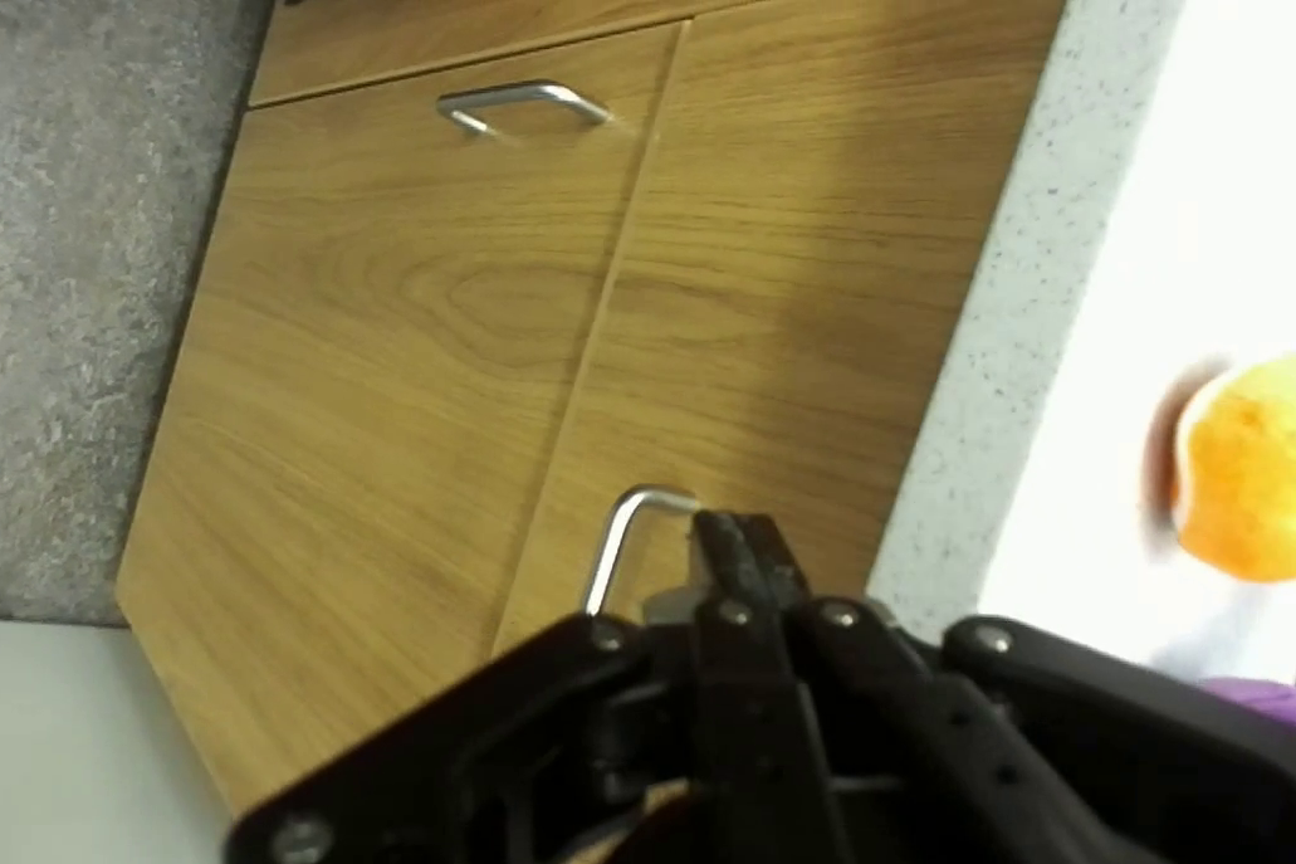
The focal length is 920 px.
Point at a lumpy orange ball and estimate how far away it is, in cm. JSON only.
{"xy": [1266, 438], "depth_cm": 21.0}
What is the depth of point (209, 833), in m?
0.62
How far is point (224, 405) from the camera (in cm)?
69.5
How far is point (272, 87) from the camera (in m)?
0.79
